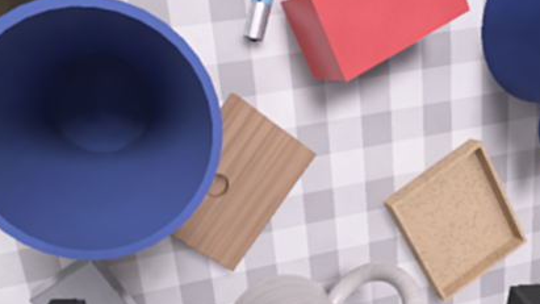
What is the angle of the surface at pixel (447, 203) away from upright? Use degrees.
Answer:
90 degrees.
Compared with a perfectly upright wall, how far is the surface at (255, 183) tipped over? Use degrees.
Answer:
90 degrees.
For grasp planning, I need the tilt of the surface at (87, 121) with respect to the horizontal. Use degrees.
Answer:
0 degrees.
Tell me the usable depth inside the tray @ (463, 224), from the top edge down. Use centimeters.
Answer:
0.8cm.
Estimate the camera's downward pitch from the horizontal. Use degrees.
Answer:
71 degrees.
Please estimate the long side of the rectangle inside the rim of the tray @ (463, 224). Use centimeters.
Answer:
7.2cm.
